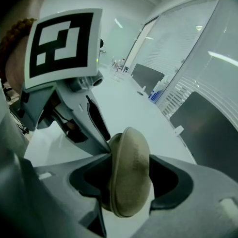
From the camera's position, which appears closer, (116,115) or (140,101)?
(116,115)

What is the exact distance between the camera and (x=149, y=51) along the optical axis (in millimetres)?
775

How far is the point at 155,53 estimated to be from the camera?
25.37 inches

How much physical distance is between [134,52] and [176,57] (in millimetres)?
1467

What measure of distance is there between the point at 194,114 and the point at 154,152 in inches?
11.86

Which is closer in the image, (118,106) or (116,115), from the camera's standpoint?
(116,115)

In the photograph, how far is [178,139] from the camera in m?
0.312

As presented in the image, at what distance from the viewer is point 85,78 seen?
78mm

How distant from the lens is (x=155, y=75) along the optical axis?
58.8cm

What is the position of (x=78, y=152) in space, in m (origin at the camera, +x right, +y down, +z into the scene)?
(-0.091, 0.073, 0.146)

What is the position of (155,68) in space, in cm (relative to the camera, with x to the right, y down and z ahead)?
(38.0, -54.6, 62.6)

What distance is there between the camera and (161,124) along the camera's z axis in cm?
36.3

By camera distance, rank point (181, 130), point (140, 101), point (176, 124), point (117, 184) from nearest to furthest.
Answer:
1. point (117, 184)
2. point (181, 130)
3. point (176, 124)
4. point (140, 101)

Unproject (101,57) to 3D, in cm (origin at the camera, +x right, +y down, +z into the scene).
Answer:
(-60.6, -196.2, 194.0)

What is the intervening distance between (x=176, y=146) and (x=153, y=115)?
215 millimetres

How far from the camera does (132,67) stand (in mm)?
1243

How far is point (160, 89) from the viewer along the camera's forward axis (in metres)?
0.501

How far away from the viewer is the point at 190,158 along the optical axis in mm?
231

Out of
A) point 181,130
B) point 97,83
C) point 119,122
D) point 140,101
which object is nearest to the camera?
point 97,83

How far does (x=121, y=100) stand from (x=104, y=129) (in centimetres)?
26.7

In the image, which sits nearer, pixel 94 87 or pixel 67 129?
pixel 67 129

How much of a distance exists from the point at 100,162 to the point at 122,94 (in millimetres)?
426

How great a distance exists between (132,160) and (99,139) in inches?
2.09
